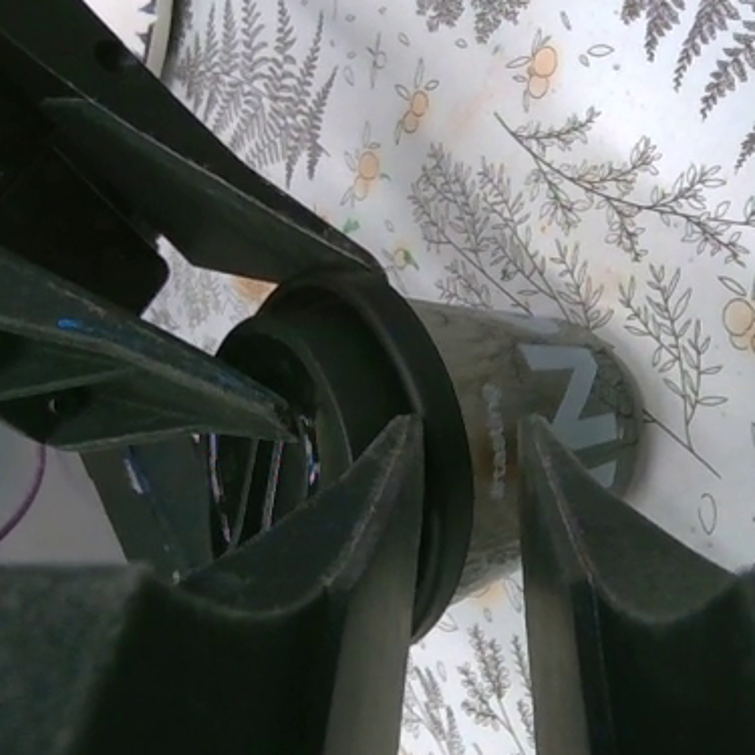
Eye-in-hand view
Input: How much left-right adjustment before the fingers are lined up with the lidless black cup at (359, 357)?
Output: Left 0.022 m.
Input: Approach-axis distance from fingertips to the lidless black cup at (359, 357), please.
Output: 0.016 m.
